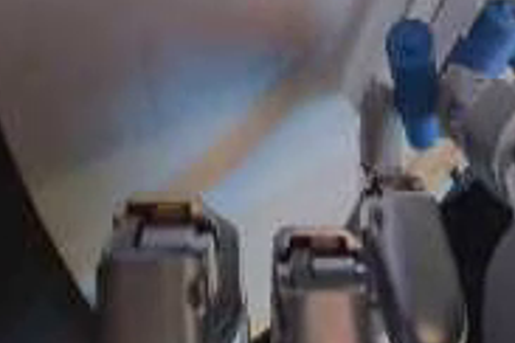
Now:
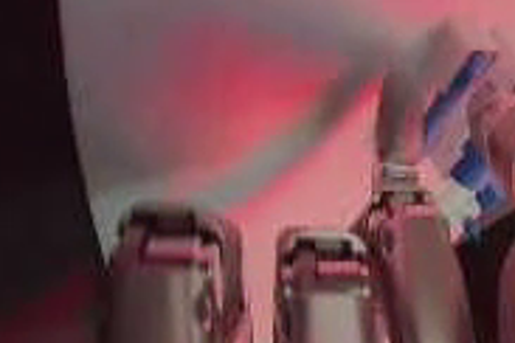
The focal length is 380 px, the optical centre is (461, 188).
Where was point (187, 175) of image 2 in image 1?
[133, 152]
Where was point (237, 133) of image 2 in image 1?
[187, 103]
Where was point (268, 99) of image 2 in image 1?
[214, 63]
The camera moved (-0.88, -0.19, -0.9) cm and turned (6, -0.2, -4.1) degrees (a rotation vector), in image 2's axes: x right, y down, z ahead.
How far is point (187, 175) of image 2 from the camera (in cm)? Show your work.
Same point in image 1: (133, 152)
Lens distortion: too large to triangulate
Depth ≈ 9.3 cm
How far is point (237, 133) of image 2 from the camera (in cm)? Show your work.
Same point in image 1: (187, 103)
Lens distortion: too large to triangulate
Depth ≈ 9.7 cm
